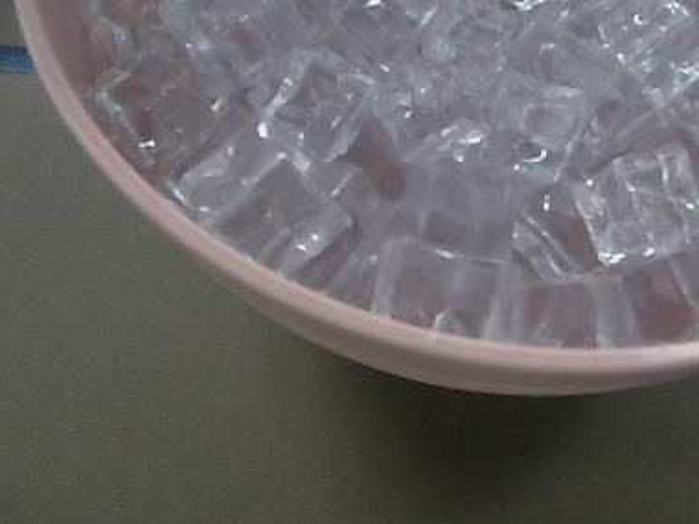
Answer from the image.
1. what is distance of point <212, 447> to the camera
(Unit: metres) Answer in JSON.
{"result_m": 0.215}
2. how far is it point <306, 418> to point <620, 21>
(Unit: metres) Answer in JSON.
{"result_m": 0.124}
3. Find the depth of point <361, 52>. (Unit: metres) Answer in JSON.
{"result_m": 0.193}
